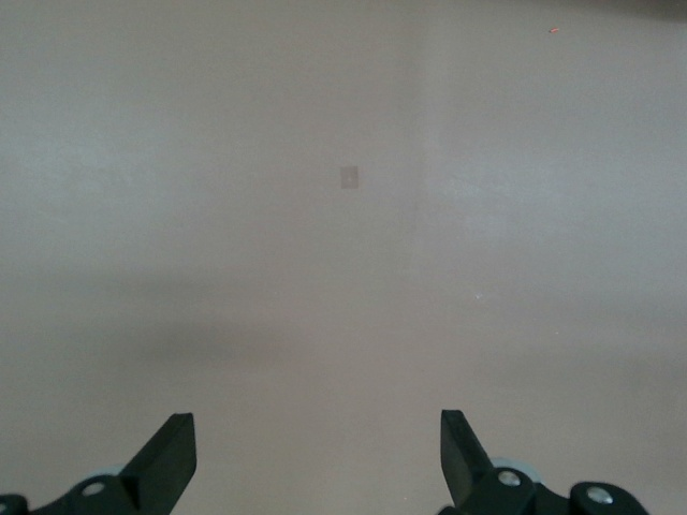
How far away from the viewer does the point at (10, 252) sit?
55.7 cm

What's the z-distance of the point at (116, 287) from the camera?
56.8 cm

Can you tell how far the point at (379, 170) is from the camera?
56.9 cm

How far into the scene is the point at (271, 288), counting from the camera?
57.7 cm

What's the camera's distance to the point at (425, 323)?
59.2 cm

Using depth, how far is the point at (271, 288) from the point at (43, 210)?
32.1 cm

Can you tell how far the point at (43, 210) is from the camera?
55.4 cm

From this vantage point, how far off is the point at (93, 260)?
56.3 cm

